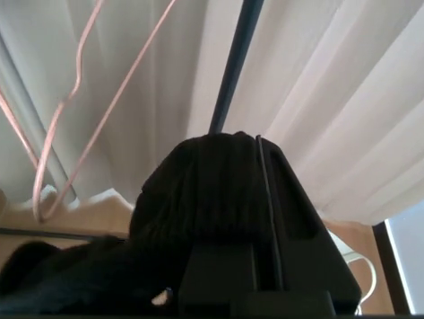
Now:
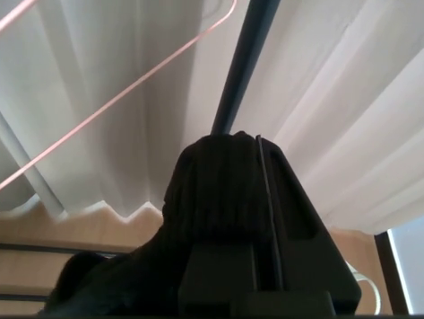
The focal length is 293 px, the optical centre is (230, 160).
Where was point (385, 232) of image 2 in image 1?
[382, 222]
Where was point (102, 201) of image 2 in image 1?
[112, 189]
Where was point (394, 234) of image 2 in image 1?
[392, 223]
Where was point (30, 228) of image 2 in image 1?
[43, 216]
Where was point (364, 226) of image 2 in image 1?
[362, 217]
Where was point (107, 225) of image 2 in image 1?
[115, 212]
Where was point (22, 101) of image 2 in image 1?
[45, 86]
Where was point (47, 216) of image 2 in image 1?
[61, 204]
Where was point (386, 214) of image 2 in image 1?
[384, 202]
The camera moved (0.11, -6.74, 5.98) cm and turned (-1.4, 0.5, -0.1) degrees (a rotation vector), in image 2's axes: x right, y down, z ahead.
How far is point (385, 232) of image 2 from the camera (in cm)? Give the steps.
Match in image 1: (382, 222)
Lens distortion: small
Corrected for the turn = (382, 222) rotated by (1.4, -0.5, 0.1) degrees = (378, 215)
Shift in y = 215 - 232 = -17 px
Pixels from centre = 215 - 160 = 55 px
Depth = (focal length * move down - pixels from centre * move ahead) / shift = (293 * (-6.74) - 55 * 5.98) / (-17) = (-1974.82 - 328.9) / (-17) = -2303.72 / (-17) = 135.5 cm
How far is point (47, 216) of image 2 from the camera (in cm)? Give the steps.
Match in image 1: (61, 204)
Lens distortion: small
Corrected for the turn = (61, 204) rotated by (1.4, -0.5, 0.1) degrees = (58, 197)
Shift in y = 197 - 216 = -19 px
Pixels from centre = 197 - 160 = 37 px
Depth = (focal length * move down - pixels from centre * move ahead) / shift = (293 * (-6.74) - 37 * 5.98) / (-19) = (-1974.82 - 221.26) / (-19) = -2196.08 / (-19) = 115.6 cm
